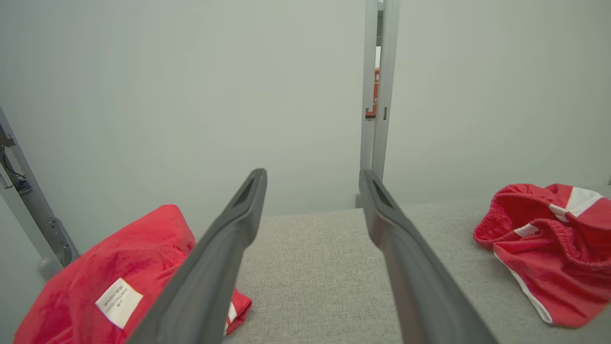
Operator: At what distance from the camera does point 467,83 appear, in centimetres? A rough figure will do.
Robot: 63 cm
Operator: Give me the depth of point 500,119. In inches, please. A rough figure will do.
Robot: 27 in
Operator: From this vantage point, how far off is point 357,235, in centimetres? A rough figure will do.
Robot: 36 cm
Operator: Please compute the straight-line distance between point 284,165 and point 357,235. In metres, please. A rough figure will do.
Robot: 0.37 m
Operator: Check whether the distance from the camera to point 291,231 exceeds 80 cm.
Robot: no
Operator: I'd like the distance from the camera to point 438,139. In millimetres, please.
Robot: 689 mm
